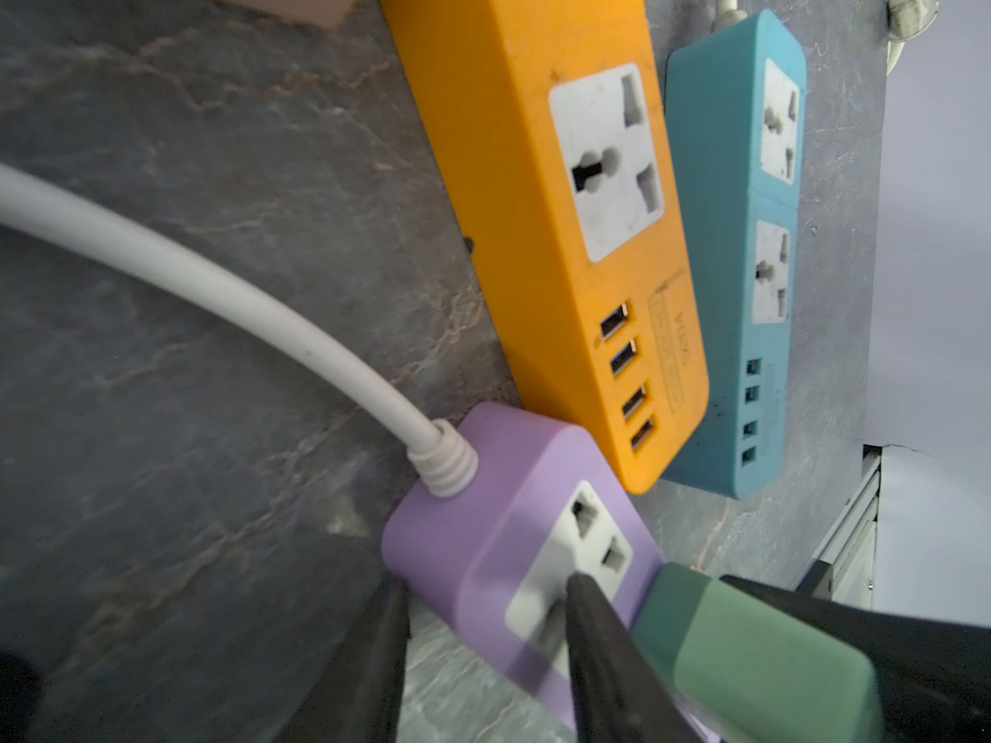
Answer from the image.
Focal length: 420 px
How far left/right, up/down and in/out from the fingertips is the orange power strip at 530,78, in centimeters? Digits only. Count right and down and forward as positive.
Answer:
1.1, -9.7, 3.1
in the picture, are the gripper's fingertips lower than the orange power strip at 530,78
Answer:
yes
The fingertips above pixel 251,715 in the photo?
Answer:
yes
